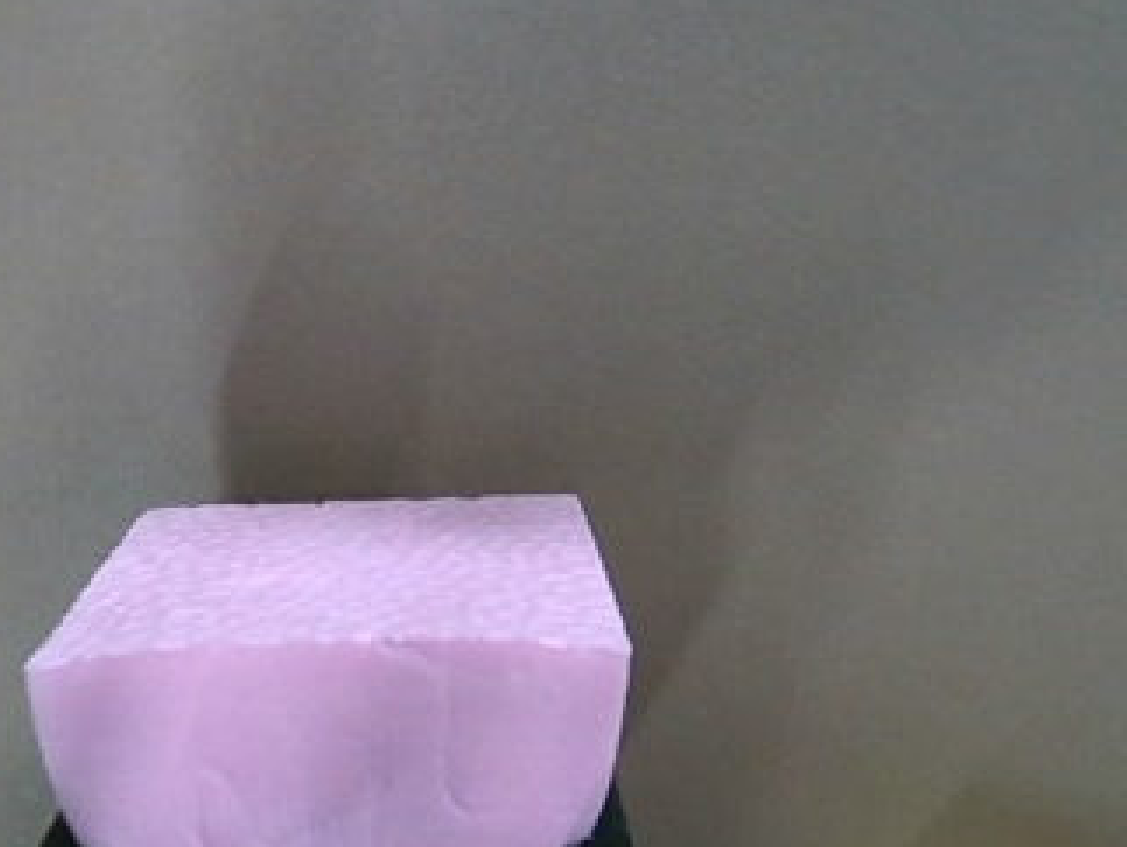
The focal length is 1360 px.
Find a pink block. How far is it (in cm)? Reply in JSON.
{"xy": [330, 722], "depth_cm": 12.8}
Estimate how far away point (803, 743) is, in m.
0.214
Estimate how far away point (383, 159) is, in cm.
19.9
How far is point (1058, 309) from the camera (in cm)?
20.0
